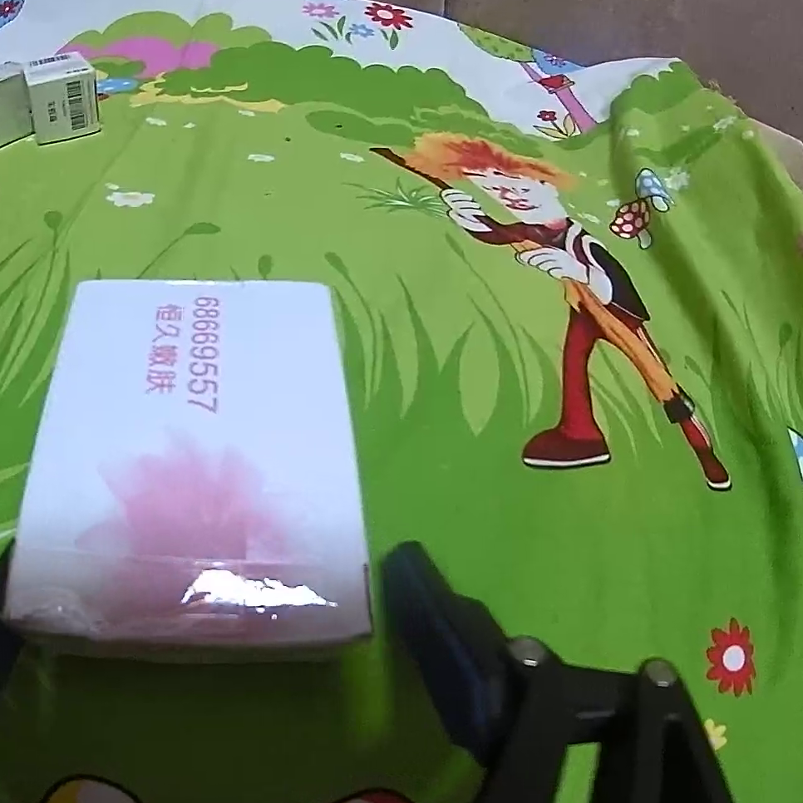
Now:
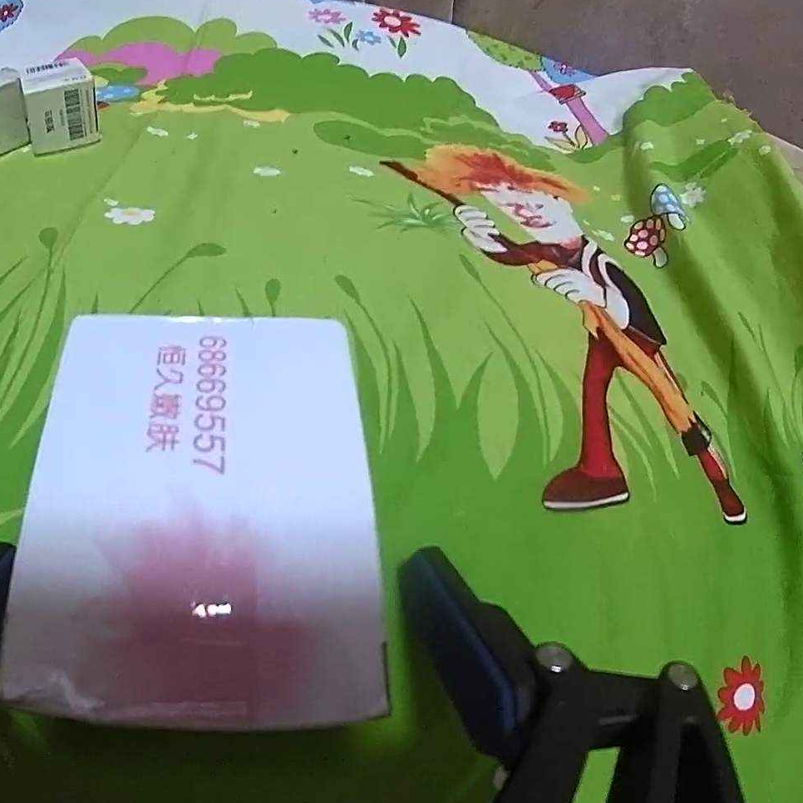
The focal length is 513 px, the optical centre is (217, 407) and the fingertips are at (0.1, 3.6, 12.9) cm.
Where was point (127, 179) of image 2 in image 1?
[127, 165]
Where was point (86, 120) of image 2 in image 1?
[88, 110]
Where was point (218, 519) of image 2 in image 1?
[211, 451]
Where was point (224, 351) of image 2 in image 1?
[217, 309]
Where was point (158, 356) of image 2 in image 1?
[156, 313]
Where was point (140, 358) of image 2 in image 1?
[140, 315]
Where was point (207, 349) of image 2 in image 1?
[201, 307]
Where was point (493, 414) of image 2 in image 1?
[474, 378]
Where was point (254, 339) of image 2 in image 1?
[246, 299]
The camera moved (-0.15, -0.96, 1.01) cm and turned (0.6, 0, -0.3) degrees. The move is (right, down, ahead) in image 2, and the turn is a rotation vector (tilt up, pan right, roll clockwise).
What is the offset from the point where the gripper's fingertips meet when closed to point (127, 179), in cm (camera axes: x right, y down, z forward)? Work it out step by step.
Same point in image 1: (127, 165)
Lens distortion: too large to triangulate
Depth: about 22.6 cm
Right of the camera: about -4.3 cm
Down from the camera: about -10.9 cm
Offset = (right, down, depth) - fingertips = (-4.3, -10.9, 22.6) - (0.1, 3.6, 12.9) = (-4.4, -14.5, 9.7) cm
Is that point where the fingertips would close? no
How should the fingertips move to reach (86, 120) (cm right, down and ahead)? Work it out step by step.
Same point in image 1: (88, 110)
Lens distortion: too large to triangulate
Depth: about 24.4 cm
Right of the camera: about -7.2 cm
Down from the camera: about -15.8 cm
Offset = (right, down, depth) - fingertips = (-7.2, -15.8, 24.4) - (0.1, 3.6, 12.9) = (-7.3, -19.4, 11.5) cm
Is that point where the fingertips would close? no
